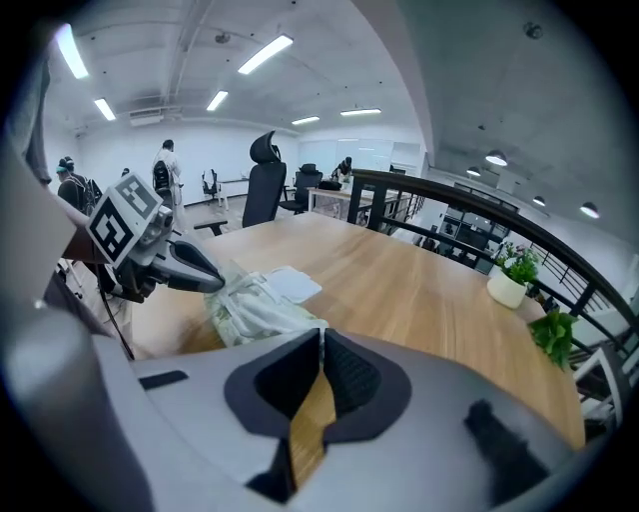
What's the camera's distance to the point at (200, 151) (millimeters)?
3264 mm.
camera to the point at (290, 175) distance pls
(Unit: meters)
5.660 m.
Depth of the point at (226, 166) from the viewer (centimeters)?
405.7 cm.
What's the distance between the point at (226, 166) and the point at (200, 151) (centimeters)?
97.3 cm.
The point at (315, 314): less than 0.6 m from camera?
Yes.
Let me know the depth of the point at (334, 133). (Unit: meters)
4.583 m.
